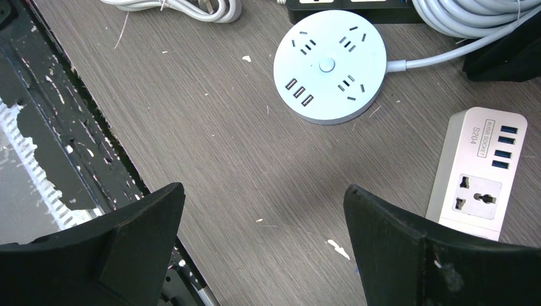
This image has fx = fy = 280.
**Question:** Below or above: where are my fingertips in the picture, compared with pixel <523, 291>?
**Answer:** Above

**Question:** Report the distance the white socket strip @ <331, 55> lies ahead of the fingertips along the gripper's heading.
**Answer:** 16.2 centimeters

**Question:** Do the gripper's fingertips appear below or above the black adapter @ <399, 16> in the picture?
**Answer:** Below

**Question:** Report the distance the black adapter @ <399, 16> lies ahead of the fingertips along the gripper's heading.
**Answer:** 19.5 centimeters

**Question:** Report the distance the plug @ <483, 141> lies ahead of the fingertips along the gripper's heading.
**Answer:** 8.0 centimeters

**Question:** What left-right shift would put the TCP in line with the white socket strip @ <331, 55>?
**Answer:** Right 6.5 centimeters

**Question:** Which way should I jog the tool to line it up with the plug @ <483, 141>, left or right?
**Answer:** Right

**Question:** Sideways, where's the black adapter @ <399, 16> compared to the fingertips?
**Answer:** Right 13.3 centimeters

